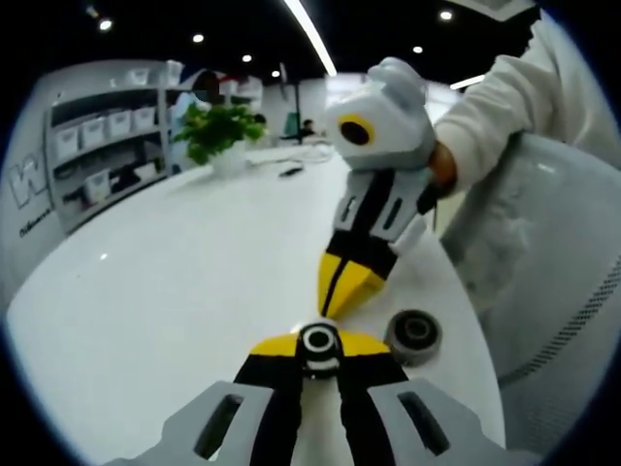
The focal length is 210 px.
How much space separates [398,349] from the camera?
0.11 metres

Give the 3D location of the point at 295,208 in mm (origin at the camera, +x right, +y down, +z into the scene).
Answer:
(-37, -54, 370)

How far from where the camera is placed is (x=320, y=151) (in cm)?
116.0

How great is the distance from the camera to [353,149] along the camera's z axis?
147mm

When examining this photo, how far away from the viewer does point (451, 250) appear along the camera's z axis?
242 millimetres

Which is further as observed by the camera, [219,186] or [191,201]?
[219,186]

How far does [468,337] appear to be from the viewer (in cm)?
12.1

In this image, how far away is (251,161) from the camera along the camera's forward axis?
0.92 m

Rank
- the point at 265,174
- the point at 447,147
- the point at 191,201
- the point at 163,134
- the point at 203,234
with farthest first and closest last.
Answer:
1. the point at 163,134
2. the point at 265,174
3. the point at 191,201
4. the point at 203,234
5. the point at 447,147

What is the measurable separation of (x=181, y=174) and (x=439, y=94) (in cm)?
547.6

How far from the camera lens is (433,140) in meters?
0.13

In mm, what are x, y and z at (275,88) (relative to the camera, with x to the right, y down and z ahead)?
(-988, -3634, 4011)

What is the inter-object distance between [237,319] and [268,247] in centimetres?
11.6

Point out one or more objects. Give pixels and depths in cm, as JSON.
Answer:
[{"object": "wheel", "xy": [319, 338], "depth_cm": 12.2}]

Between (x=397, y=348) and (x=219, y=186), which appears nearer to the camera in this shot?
(x=397, y=348)

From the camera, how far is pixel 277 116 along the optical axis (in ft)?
14.11

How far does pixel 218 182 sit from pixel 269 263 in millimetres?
548

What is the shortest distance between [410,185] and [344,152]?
6.0cm
